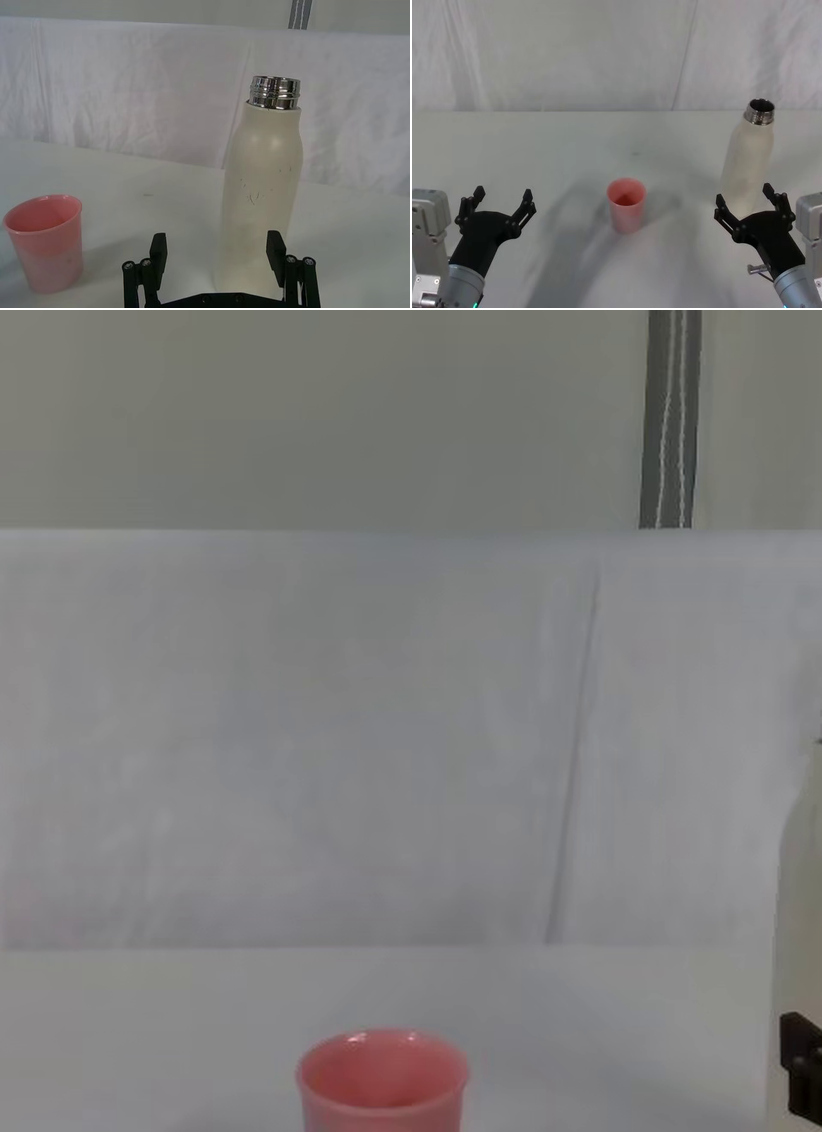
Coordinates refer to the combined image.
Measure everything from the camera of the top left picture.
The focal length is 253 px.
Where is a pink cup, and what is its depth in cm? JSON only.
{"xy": [47, 240], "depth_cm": 23.1}
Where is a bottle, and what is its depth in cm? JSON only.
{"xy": [259, 200], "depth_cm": 21.1}
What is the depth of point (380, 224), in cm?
41.5
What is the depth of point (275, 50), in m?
0.538
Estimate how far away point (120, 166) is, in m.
0.563
